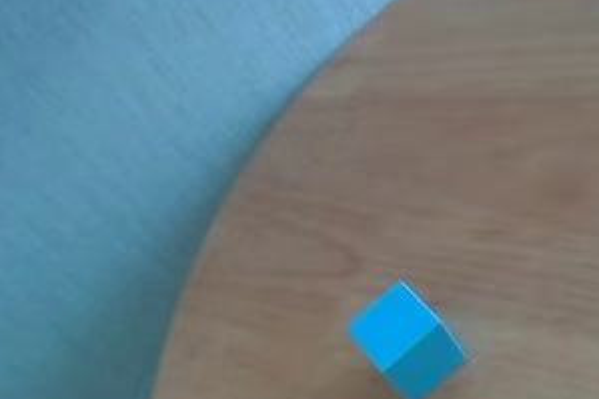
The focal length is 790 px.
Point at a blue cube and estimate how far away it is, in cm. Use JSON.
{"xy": [399, 333], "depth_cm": 30.2}
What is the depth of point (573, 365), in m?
0.30
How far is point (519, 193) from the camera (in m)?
0.36
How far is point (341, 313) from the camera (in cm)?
36.4
